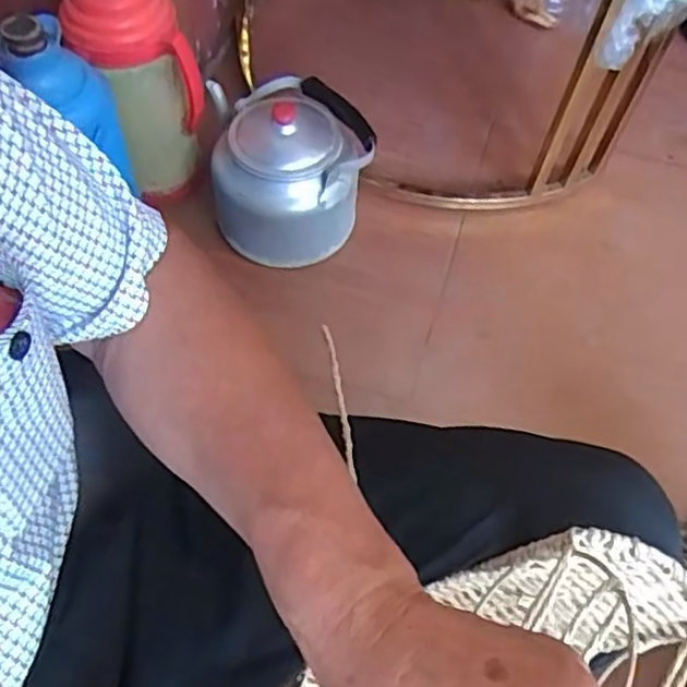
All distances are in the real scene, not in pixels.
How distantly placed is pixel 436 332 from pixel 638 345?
299 mm

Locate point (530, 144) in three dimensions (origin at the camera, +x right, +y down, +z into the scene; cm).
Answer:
(32.9, -35.0, 128.8)

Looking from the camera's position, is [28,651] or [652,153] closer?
[28,651]

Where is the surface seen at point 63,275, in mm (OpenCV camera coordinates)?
(-130, -32, 341)

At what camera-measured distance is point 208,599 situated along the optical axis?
1.491 ft

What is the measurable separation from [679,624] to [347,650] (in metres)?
0.242

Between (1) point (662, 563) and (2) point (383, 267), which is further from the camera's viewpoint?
(2) point (383, 267)

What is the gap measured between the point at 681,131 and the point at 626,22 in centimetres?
47.8

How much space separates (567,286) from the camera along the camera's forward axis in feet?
3.733

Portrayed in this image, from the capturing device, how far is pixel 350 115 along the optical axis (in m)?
1.037

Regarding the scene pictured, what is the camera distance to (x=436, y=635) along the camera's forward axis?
279mm

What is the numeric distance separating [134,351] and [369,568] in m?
0.168

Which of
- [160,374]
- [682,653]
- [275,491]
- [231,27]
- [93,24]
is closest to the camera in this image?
[275,491]

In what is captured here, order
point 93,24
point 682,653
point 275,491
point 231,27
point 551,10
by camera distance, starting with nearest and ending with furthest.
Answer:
point 275,491 → point 682,653 → point 93,24 → point 231,27 → point 551,10

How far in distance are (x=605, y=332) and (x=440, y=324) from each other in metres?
0.252

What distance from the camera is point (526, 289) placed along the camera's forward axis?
3.654ft

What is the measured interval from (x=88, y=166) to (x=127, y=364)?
0.333 feet

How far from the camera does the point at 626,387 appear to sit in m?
1.028

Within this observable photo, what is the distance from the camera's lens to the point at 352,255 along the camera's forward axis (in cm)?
111.3

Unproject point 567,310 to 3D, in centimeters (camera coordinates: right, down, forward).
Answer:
(33.9, -5.0, 110.9)

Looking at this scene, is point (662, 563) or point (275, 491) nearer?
point (275, 491)

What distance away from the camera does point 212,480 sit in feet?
1.115

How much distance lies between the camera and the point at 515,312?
42.80 inches
